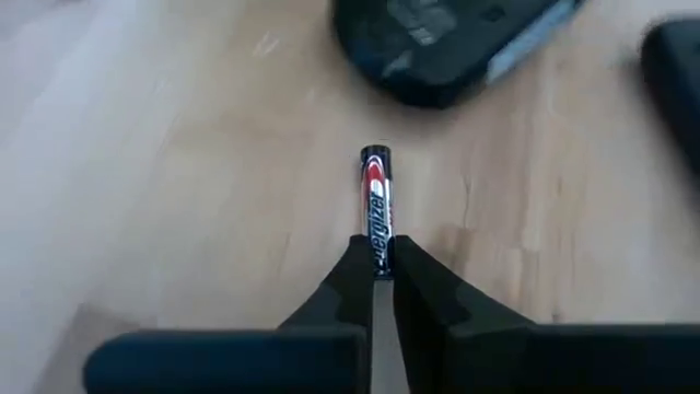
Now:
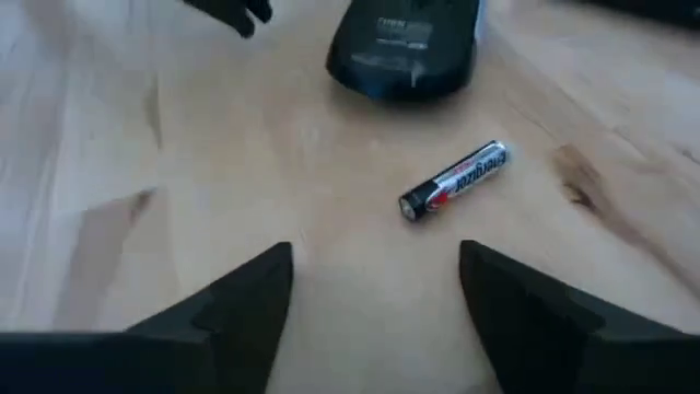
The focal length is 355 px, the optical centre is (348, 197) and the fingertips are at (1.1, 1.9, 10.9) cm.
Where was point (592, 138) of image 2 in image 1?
[497, 240]
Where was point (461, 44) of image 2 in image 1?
[467, 63]
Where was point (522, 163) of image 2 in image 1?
[409, 217]
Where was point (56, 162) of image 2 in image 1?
out of view
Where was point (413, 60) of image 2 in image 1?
[405, 49]
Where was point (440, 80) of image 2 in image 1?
[412, 86]
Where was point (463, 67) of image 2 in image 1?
[449, 88]
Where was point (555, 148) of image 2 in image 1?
[455, 225]
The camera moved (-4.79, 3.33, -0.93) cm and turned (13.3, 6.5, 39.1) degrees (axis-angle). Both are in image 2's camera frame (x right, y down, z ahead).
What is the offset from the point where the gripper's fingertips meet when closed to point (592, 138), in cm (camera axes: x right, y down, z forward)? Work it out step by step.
In image 1: (497, 240)
Lens distortion: small
Corrected for the turn = (497, 240) rotated by (-13.3, -6.5, -39.1) degrees = (477, 226)
Parallax in x = 477 − 592 = -115 px
Pixels from centre = 477 − 348 = 129 px
Depth = (focal length × move right − pixels from centre × move ahead) ÷ parallax = (355 × (-4.79) − 129 × (-0.93)) ÷ (-115) = (-1700.45 − (-119.97)) ÷ (-115) = -1580.48 ÷ (-115) = 13.7 cm
Right of the camera = (x − centre x) × depth ÷ focal length = (592 − 348) × 13.7 ÷ 355 = 9.4 cm
Down from the camera = (y − centre y) × depth ÷ focal length = (138 − 197) × 13.7 ÷ 355 = -2.3 cm
From the fingertips = (right, down, depth) − fingertips = (9.4, -2.3, 13.7) − (1.1, 1.9, 10.9) = (8.3, -4.2, 2.8) cm
Would closing now pinch that exact spot? no
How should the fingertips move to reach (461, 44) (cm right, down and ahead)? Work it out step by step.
In image 1: (467, 63)
Lens distortion: small
Corrected for the turn = (467, 63) rotated by (-13.3, -6.5, -39.1) degrees = (345, 119)
Parallax in x = 345 − 461 = -116 px
Pixels from centre = 345 − 348 = -3 px
Depth = (focal length × move right − pixels from centre × move ahead) ÷ parallax = (355 × (-4.79) − (-3) × (-0.93)) ÷ (-116) = (-1700.45 − 2.79) ÷ (-116) = -1703.24 ÷ (-116) = 14.7 cm
Right of the camera = (x − centre x) × depth ÷ focal length = (461 − 348) × 14.7 ÷ 355 = 4.7 cm
Down from the camera = (y − centre y) × depth ÷ focal length = (44 − 197) × 14.7 ÷ 355 = -6.3 cm
From the fingertips = (right, down, depth) − fingertips = (4.7, -6.3, 14.7) − (1.1, 1.9, 10.9) = (3.6, -8.2, 3.8) cm
Would closing now pinch that exact spot? no
